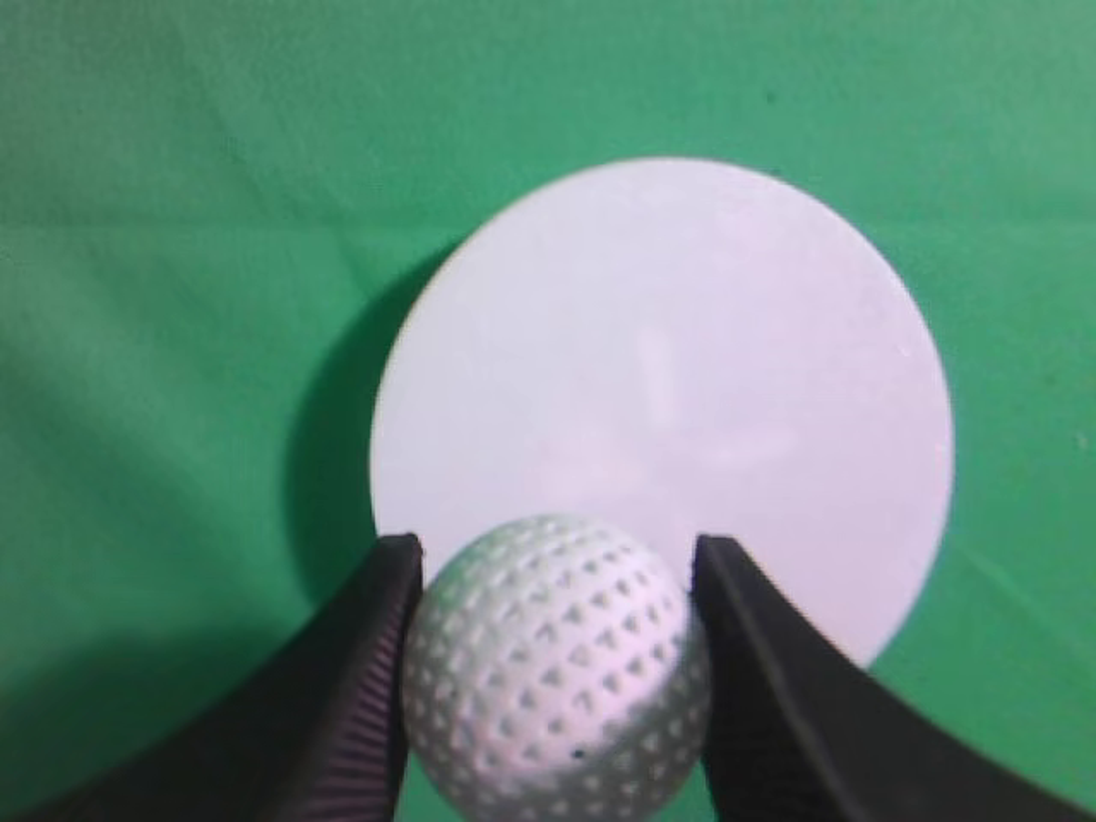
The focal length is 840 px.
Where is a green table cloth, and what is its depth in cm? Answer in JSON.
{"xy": [170, 343], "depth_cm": 18.3}
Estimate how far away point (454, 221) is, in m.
0.18
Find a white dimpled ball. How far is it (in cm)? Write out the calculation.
Location: (559, 665)
Opposite edges: (405, 667), (708, 667)
Apparent size = 708 − 405 = 303 px
Actual size ≈ 3.6 cm
Depth = focal length × actual size / apparent size = 840 × 3.6 / 303 = 10.0 cm
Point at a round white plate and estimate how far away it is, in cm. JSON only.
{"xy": [685, 343], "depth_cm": 17.0}
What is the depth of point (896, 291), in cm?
17.1
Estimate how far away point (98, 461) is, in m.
0.18
